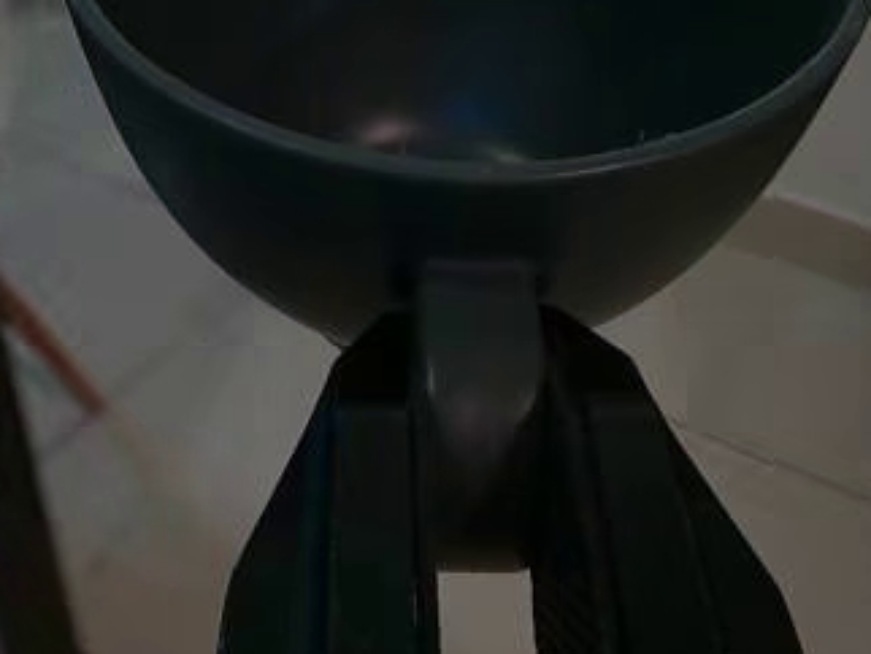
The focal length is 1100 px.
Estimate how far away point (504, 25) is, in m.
0.172
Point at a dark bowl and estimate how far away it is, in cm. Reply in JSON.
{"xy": [423, 1], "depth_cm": 17.4}
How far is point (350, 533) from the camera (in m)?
0.072
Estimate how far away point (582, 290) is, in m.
0.106
